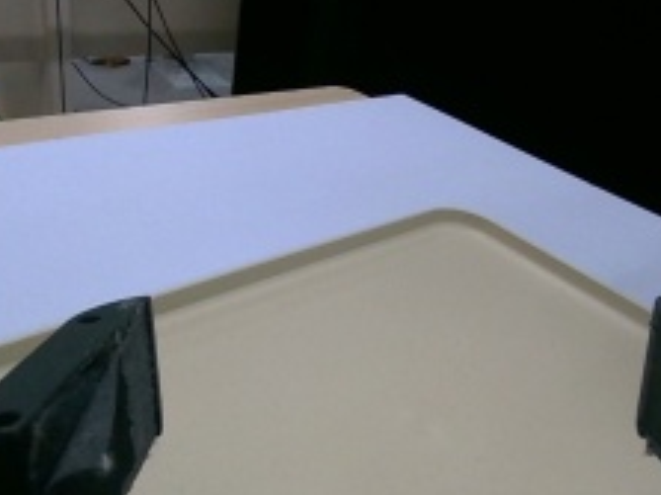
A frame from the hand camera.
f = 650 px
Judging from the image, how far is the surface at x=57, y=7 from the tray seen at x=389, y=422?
151.6 cm or so.
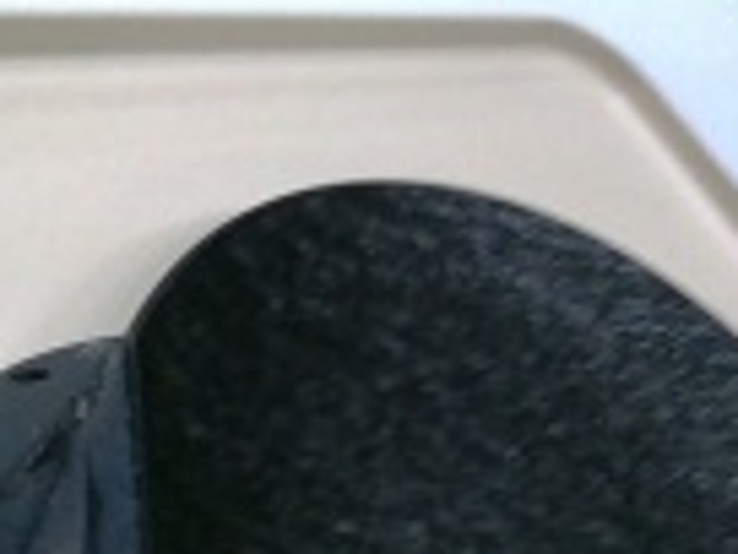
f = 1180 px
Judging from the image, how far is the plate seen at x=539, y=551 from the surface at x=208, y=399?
7.8 cm or so.
